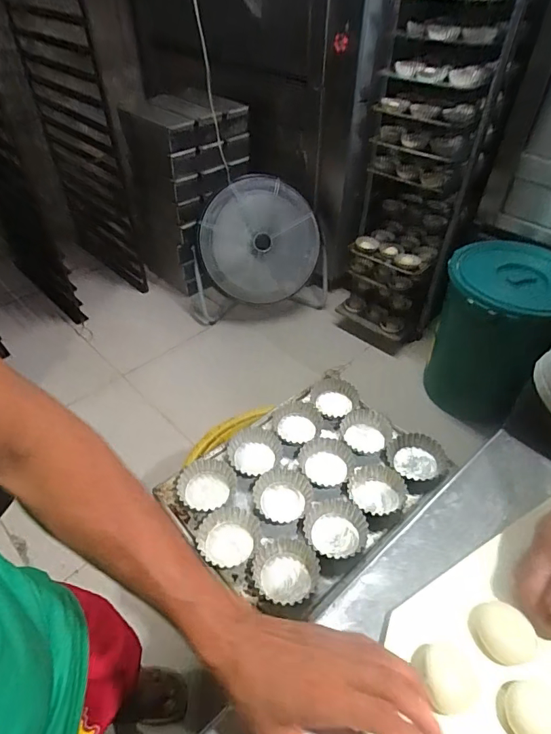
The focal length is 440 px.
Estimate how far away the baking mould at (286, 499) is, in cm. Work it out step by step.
Endpoints: (252, 495), (312, 495)
True size ≈ 10.5 cm
Apparent size = 312 - 252 = 60 px
Distance from the camera = focal length · true size / apparent size = 440 · 10.5 / 60 = 77.0 cm
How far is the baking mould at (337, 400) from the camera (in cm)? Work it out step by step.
Endpoints: (321, 380), (348, 414)
True size ≈ 9.3 cm
Apparent size = √((348 - 321)² + (414 - 380)²) = 43 px
Distance from the camera = focal length · true size / apparent size = 440 · 9.3 / 43 = 95.2 cm
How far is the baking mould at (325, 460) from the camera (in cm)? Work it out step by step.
Endpoints: (298, 462), (353, 462)
True size ≈ 10.3 cm
Apparent size = 353 - 298 = 55 px
Distance from the camera = focal length · true size / apparent size = 440 · 10.3 / 55 = 82.4 cm
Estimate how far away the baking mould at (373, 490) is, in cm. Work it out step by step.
Endpoints: (346, 490), (406, 490)
True size ≈ 10.6 cm
Apparent size = 406 - 346 = 60 px
Distance from the camera = focal length · true size / apparent size = 440 · 10.6 / 60 = 77.7 cm
